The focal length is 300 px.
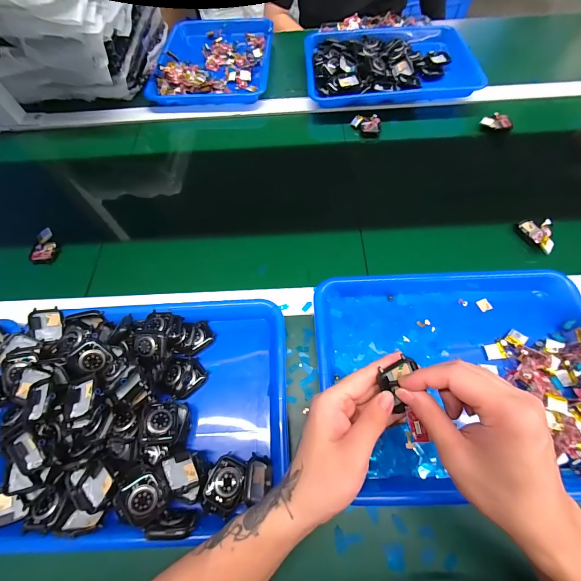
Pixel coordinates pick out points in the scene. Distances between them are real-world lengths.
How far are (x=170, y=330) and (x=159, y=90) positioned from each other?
525mm

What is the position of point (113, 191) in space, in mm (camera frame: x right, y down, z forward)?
(-457, -257, 779)

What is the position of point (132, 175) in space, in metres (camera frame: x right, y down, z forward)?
(-0.379, -0.276, 0.723)

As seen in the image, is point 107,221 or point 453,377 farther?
point 107,221

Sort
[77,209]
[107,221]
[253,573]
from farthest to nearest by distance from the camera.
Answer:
[107,221], [77,209], [253,573]

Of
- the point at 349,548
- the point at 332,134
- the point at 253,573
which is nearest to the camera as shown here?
the point at 253,573

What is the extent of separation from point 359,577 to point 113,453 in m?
0.273

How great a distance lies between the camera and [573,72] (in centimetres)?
86.5

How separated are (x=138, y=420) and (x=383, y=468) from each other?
0.875ft

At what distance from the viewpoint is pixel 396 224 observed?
100.6 centimetres

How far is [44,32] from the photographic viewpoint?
0.493m

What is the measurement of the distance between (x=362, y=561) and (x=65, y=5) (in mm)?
821

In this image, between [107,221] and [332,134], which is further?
[107,221]

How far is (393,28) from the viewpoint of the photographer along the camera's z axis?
0.674 metres

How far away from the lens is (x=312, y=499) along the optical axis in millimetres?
220

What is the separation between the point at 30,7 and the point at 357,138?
0.555m

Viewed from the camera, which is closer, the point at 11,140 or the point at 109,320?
the point at 109,320

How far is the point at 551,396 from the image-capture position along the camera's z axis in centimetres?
33.5

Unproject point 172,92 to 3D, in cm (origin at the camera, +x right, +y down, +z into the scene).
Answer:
(-23.8, -39.9, 60.7)

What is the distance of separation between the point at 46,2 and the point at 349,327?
647 mm

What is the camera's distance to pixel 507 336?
37.5cm

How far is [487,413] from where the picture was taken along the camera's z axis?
0.193 m

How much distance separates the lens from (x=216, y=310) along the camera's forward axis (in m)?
0.405
